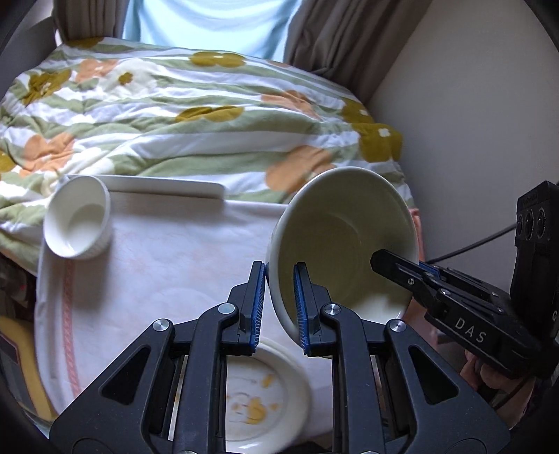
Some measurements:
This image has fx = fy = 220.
- big round cream ceramic bowl in view: yep
- pixel (368, 205) to the white cloth @ (182, 251) straight line: 8.6 inches
